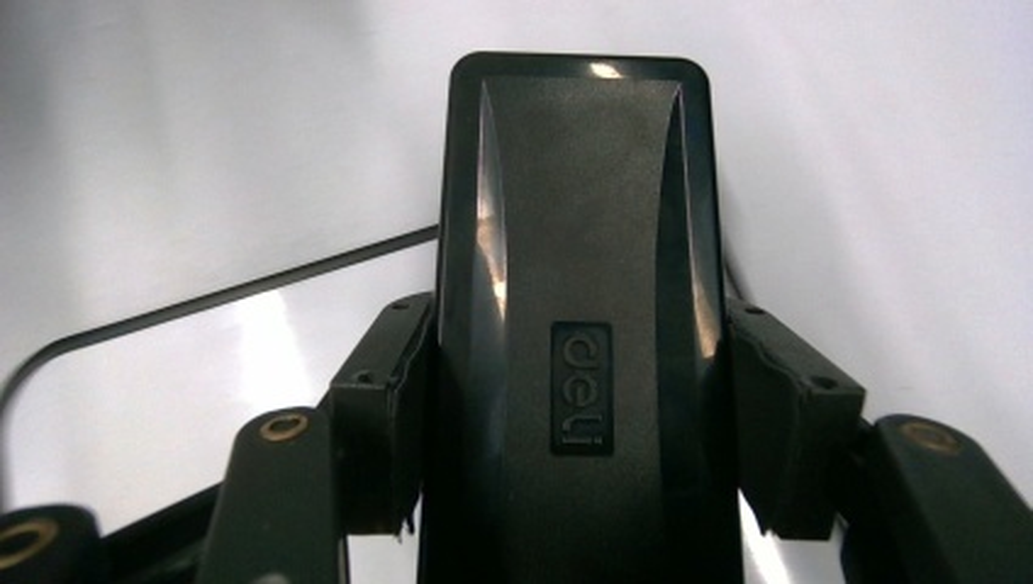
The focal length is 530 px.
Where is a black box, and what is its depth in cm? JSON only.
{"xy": [578, 329], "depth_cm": 7.9}
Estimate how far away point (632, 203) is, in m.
0.08
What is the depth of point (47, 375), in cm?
11.5
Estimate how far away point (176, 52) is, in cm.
13.9
